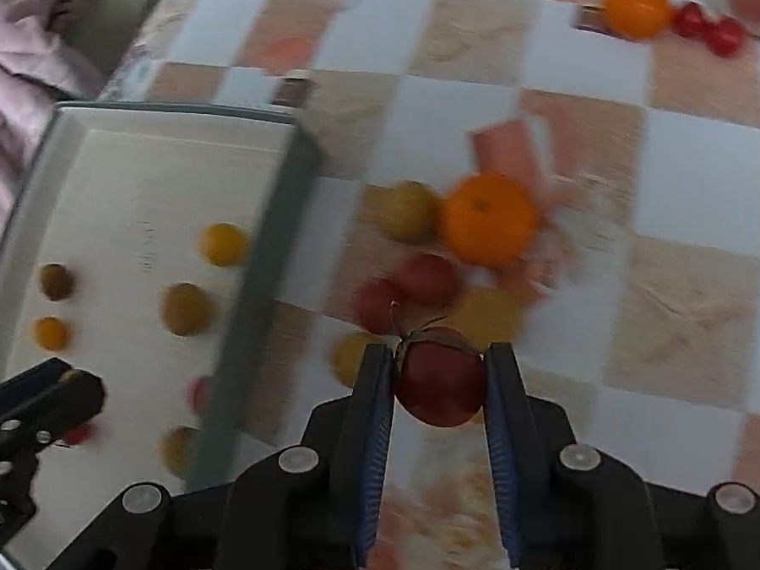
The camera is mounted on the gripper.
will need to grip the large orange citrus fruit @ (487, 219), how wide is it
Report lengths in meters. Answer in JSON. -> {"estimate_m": 0.04}
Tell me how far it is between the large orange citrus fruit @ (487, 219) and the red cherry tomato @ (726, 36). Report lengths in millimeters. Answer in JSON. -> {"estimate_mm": 159}
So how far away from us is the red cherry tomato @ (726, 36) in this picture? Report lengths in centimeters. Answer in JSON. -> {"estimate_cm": 22}
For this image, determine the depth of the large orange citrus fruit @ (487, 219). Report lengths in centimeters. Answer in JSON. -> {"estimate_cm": 20}
